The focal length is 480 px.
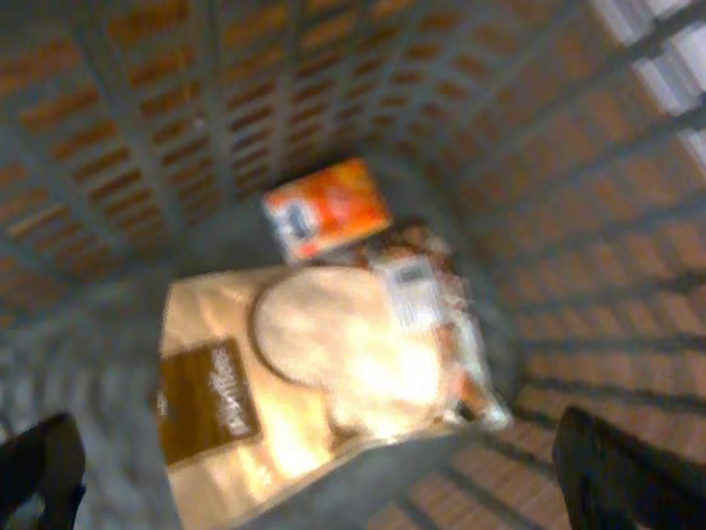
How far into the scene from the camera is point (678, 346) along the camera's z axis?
0.26 metres

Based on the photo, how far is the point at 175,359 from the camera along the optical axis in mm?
297

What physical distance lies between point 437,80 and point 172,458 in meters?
0.28

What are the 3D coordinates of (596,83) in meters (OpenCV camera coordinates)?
(0.111, -0.083, 0.225)

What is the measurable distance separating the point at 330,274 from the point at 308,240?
3.8 centimetres

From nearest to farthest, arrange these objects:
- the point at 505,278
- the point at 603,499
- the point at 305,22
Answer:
the point at 603,499 → the point at 305,22 → the point at 505,278

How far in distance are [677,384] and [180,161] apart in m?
0.28

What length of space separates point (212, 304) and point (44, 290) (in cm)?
9.7

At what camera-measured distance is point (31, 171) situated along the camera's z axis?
15.8 centimetres

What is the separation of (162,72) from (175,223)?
143 mm

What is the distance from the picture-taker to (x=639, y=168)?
0.23 meters

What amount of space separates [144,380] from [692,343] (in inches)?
12.26

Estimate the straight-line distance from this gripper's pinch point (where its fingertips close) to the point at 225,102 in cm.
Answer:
15.0

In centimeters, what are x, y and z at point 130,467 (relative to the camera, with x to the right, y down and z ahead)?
(-14.1, 12.8, 29.2)

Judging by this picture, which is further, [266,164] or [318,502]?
[318,502]

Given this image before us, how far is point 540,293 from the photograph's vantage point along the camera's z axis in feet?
1.10

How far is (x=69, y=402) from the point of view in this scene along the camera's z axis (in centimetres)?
28.8

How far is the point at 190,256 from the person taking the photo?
0.31 m

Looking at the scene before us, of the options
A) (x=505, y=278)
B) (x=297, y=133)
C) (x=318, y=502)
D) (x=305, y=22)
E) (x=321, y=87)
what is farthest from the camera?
(x=505, y=278)

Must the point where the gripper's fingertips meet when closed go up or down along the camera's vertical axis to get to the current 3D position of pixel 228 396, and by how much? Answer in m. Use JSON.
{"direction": "down", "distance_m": 0.049}

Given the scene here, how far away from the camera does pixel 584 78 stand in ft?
0.75

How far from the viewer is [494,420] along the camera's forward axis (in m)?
0.33

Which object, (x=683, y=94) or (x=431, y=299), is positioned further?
(x=431, y=299)

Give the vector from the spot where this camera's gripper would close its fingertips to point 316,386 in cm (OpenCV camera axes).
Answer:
(-1.7, 4.3, 20.9)

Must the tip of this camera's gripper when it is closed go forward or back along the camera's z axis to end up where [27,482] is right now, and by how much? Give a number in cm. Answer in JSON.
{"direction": "back", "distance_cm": 2.1}

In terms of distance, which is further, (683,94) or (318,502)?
(318,502)

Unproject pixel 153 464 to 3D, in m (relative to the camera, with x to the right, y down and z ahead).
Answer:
(-0.127, 0.127, 0.295)
